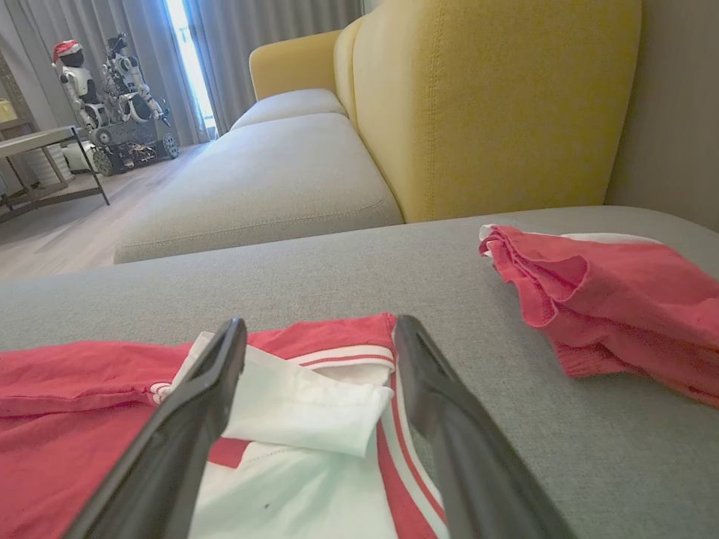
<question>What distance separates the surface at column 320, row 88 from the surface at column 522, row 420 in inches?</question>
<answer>104.3 inches</answer>
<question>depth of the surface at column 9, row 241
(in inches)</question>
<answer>70.4 inches</answer>
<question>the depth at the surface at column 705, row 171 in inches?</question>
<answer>19.6 inches</answer>
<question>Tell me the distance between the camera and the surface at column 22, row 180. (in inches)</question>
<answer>90.9 inches</answer>
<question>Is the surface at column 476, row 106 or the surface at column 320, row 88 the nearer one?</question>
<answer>The surface at column 476, row 106</answer>
